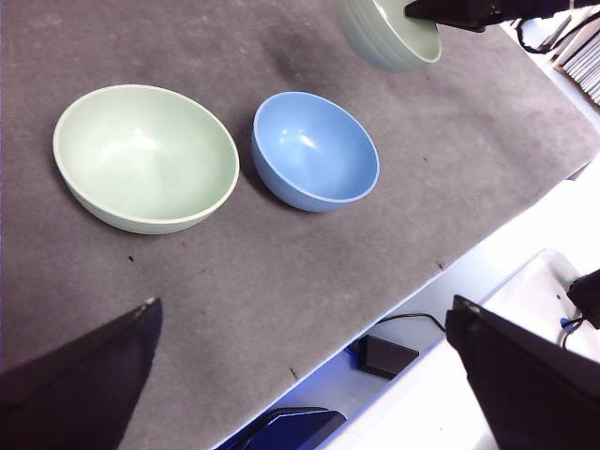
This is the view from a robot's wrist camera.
The blue bowl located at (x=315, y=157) lies at roughly 482 mm from the camera.
The side offset from the fingertips to the blue bowl works out to 10 mm to the right.
